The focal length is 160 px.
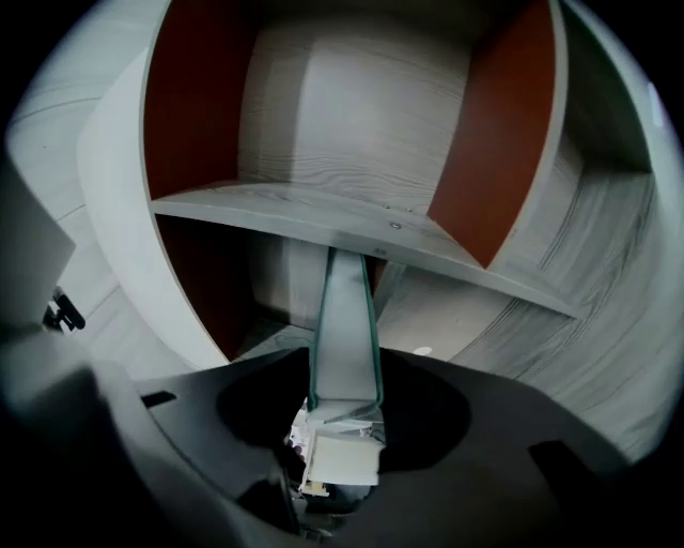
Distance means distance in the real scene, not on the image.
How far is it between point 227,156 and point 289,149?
0.08 m

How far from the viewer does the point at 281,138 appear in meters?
0.16

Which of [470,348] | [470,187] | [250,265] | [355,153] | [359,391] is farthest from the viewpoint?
[470,348]

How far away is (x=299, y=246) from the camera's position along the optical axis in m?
0.24

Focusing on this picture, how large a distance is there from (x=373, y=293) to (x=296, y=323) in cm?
30.4

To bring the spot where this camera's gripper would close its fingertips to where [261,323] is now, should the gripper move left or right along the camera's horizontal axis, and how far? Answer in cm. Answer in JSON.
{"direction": "left", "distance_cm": 18.4}

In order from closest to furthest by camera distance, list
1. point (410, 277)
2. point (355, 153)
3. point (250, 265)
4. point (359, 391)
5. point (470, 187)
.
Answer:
point (359, 391) < point (470, 187) < point (355, 153) < point (410, 277) < point (250, 265)

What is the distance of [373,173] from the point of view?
172 millimetres

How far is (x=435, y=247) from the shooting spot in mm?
94

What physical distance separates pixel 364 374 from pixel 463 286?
0.864 feet

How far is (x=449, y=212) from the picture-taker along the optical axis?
13.7cm

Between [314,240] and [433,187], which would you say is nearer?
[314,240]

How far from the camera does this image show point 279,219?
0.279 ft

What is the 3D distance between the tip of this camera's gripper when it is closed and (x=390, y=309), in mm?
216

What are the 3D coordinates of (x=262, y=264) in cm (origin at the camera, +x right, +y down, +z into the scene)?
(-14.6, -1.3, 27.7)

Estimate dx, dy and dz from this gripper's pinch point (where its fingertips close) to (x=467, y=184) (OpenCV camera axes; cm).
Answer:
(11.8, -13.0, 0.4)

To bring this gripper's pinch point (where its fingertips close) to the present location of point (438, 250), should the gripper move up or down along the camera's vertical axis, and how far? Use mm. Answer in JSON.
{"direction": "up", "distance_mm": 66}

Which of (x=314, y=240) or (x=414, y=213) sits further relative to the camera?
(x=414, y=213)

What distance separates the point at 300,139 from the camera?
6.16 inches

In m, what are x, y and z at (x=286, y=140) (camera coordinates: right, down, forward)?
(-0.067, -0.159, 0.158)

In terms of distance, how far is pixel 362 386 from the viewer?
7.5 cm

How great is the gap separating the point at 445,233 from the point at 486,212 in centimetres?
4.7

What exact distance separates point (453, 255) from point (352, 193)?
0.468ft

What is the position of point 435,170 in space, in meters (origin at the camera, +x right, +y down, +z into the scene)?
(0.111, -0.121, 0.157)

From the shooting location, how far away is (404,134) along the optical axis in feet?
0.46

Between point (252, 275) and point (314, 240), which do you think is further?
point (252, 275)

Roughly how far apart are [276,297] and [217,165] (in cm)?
25.2
